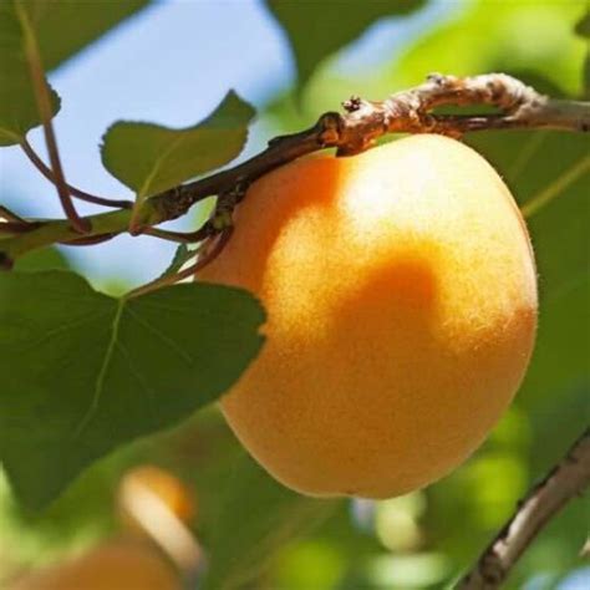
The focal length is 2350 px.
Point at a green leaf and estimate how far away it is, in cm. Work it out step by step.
Location: (176, 148)
Opposite edges: (107, 168), (252, 117)
Size in pixels = √((252 - 107)² + (168 - 117)²) = 154 px
Actual size ≈ 2.1 cm
Distance from the camera = focal length × actual size / size in pixels = 2350 × 2.1 / 154 = 32.0 cm
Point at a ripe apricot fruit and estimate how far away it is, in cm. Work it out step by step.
Location: (380, 314)
Opposite edges: (332, 493), (425, 135)
Size in pixels = √((425 - 332)² + (493 - 135)²) = 370 px
Actual size ≈ 5.0 cm
Distance from the camera = focal length × actual size / size in pixels = 2350 × 5.0 / 370 = 31.8 cm
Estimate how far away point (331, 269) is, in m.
0.318
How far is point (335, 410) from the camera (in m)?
0.316
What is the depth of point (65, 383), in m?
0.318
